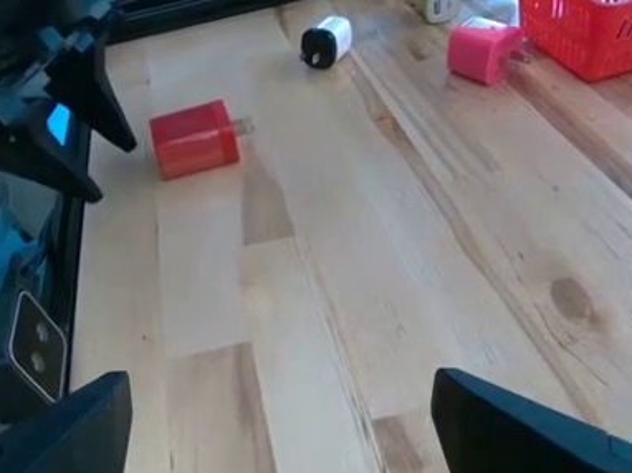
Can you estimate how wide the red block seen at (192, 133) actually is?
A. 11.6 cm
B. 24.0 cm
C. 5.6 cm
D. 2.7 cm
C
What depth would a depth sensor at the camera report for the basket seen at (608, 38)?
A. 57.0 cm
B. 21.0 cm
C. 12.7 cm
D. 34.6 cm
D
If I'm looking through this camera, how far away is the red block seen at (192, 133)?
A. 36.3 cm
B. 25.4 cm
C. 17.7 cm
A
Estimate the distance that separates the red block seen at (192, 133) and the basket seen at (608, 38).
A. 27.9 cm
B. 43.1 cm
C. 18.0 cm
A
